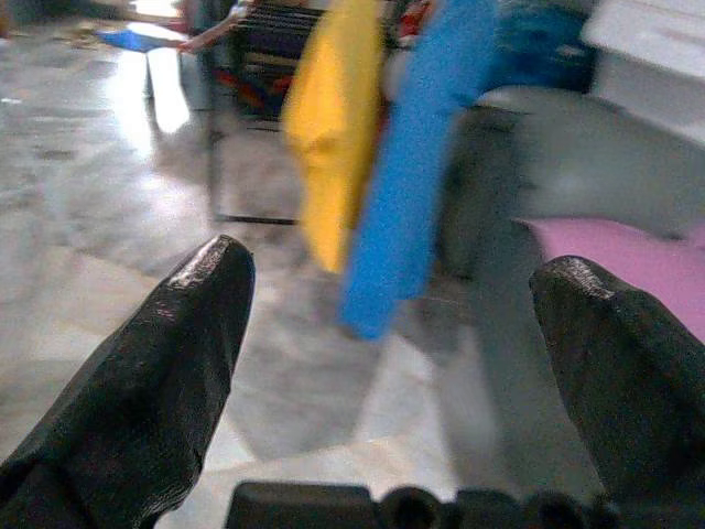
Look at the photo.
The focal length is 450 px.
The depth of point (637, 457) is 6.9 centimeters.
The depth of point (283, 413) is 86.9 centimeters.
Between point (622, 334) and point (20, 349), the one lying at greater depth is point (20, 349).
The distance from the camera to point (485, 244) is 97.9 centimeters.
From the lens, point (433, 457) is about 84.7 centimeters away.
